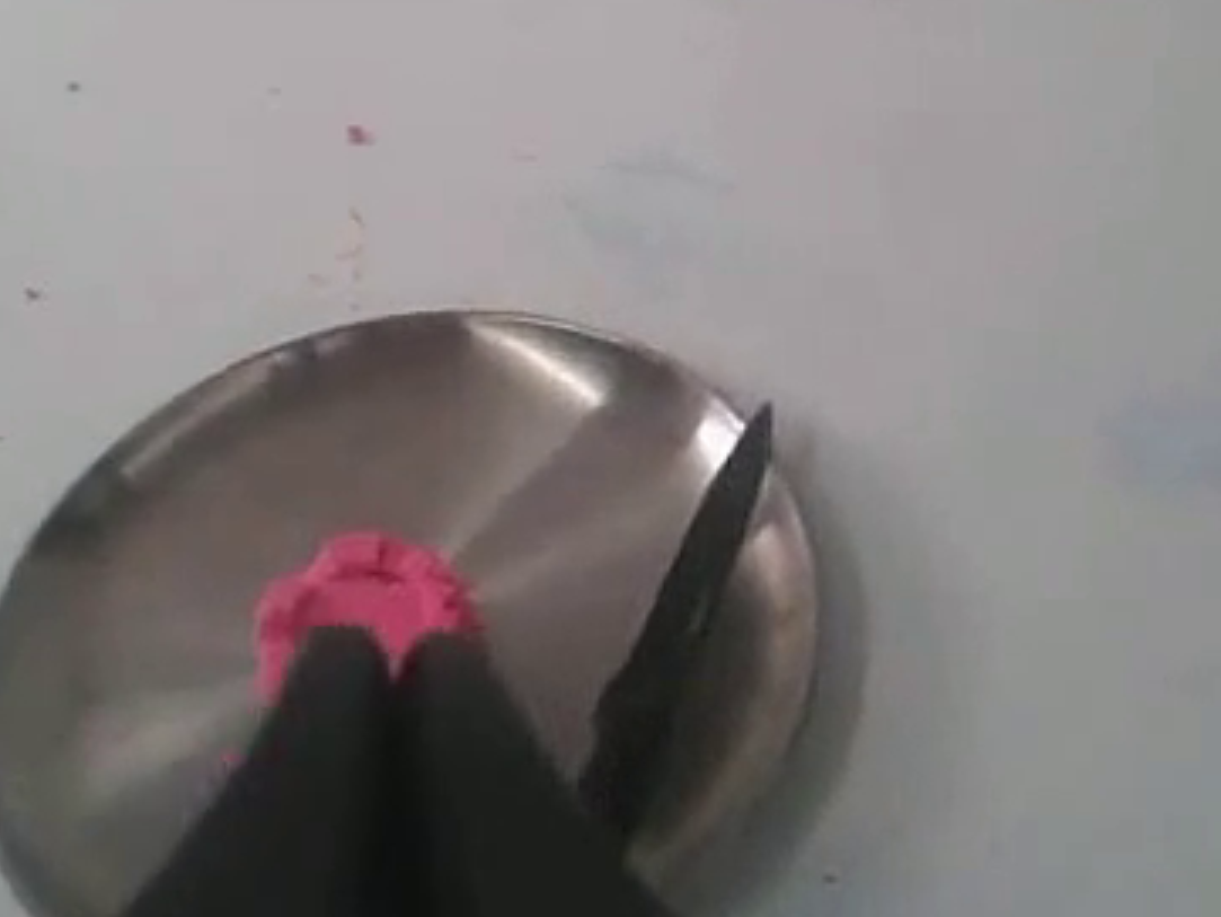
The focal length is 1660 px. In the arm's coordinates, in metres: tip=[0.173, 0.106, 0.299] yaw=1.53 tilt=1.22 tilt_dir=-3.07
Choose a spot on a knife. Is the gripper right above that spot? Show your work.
Knife: pixel (684, 604)
Spot straight below the gripper: below the picture
Offset right in the picture ≈ 0.009 m
Offset up in the picture ≈ 0.253 m
Picture right, in the arm's axes = (cos(yaw), sin(yaw)) = (cos(1.53), sin(1.53)) = (0.041, 0.999)
Picture up, in the arm's axes = (-sin(yaw), cos(yaw)) = (-0.999, 0.041)
Move = offset right × picture right + offset up × picture up = 0.009 × (0.041, 0.999) + 0.253 × (-0.999, 0.041) = (-0.252, 0.019) m
Target = tip + move = (0.173, 0.106) + (-0.252, 0.019) = (-0.079, 0.125) m
Length of the move = √((-0.252)² + 0.019²) = 0.253 m
Lined up (within 0.02 m)? 0.253 ≥ 0.02, so no
